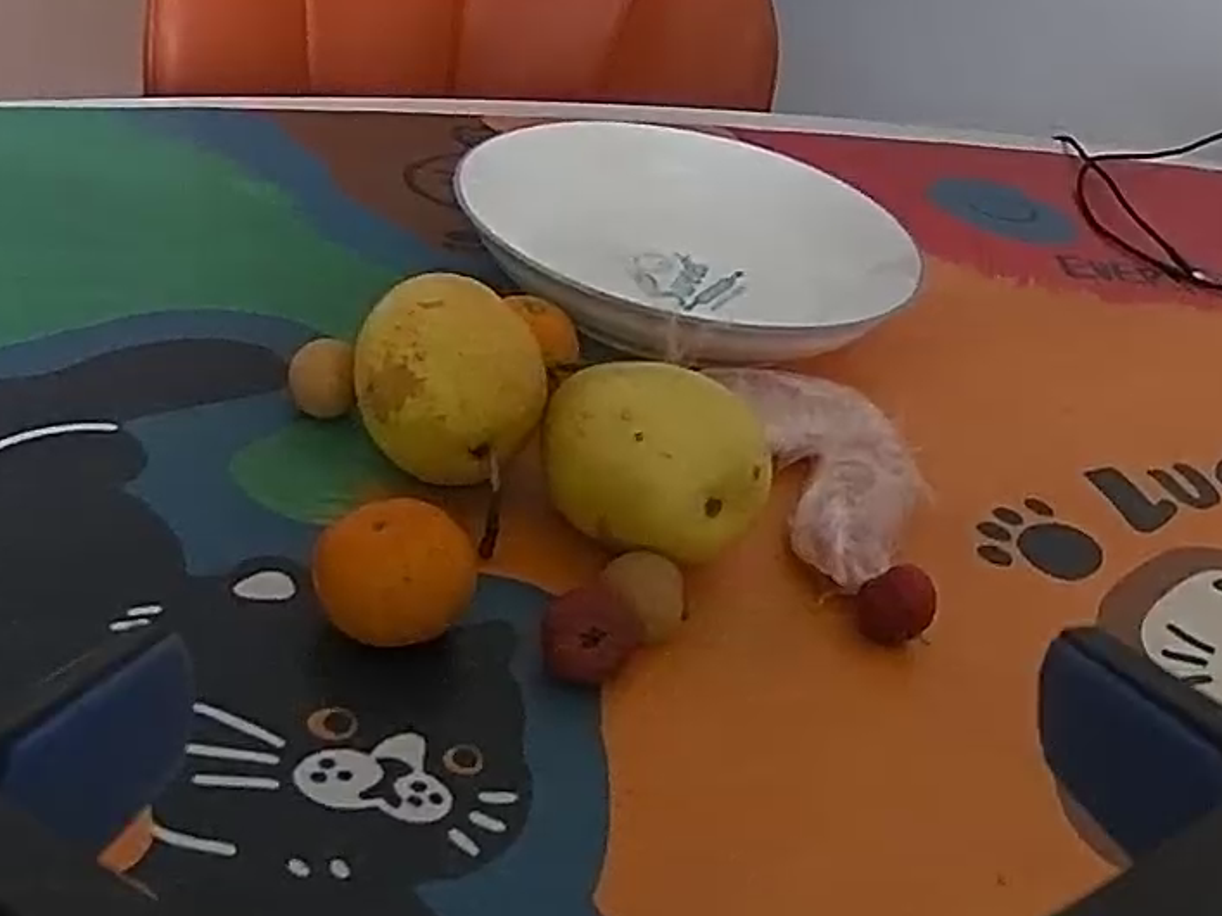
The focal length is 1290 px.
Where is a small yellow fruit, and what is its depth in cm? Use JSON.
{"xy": [324, 368], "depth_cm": 42.7}
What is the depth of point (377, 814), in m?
0.292
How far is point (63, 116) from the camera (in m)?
0.623
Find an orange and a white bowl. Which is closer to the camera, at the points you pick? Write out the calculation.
Orange: pixel (391, 571), depth ≈ 32.8 cm
White bowl: pixel (680, 244), depth ≈ 59.2 cm
Compare the depths: 32.8 < 59.2
Closer to the camera: orange
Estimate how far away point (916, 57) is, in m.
1.772
